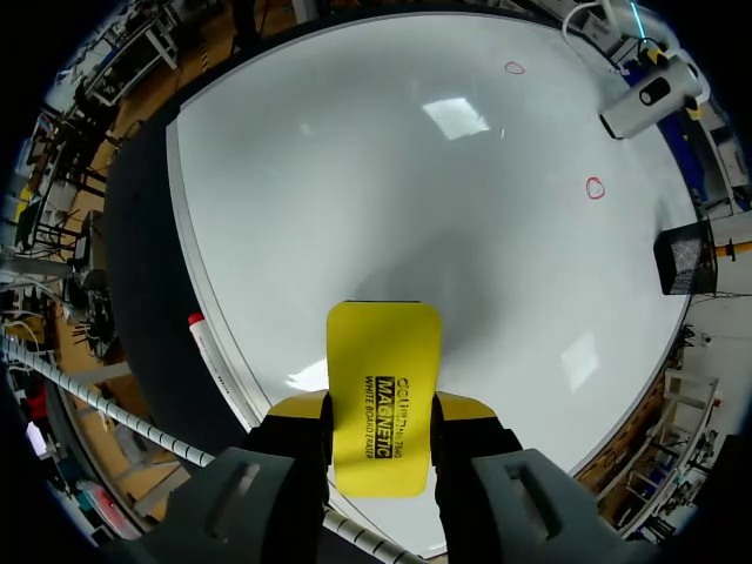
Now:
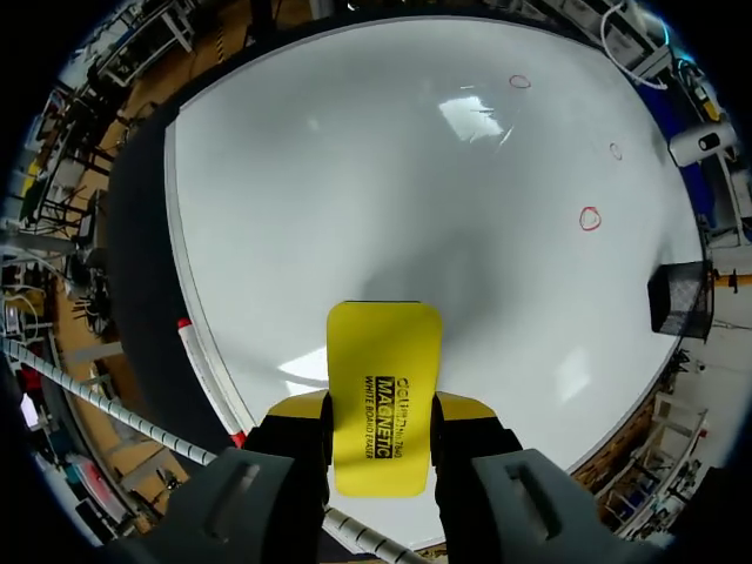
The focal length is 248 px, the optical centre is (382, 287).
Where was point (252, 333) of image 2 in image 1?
[273, 320]
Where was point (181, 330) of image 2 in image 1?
[193, 327]
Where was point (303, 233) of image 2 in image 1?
[323, 214]
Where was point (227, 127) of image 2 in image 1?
[233, 125]
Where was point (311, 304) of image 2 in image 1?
[337, 283]
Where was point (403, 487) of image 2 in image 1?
moved
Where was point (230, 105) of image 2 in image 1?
[234, 105]
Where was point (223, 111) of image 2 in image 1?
[227, 111]
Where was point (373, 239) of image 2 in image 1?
[392, 214]
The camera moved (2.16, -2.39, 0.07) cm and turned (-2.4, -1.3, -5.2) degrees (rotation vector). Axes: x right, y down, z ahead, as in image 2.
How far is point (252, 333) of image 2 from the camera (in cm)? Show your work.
In image 1: (273, 320)
Lens distortion: too large to triangulate
Depth by eye ≈ 16.0 cm
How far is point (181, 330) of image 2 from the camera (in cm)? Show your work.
In image 1: (193, 327)
Lens distortion: too large to triangulate
Depth by eye ≈ 15.6 cm
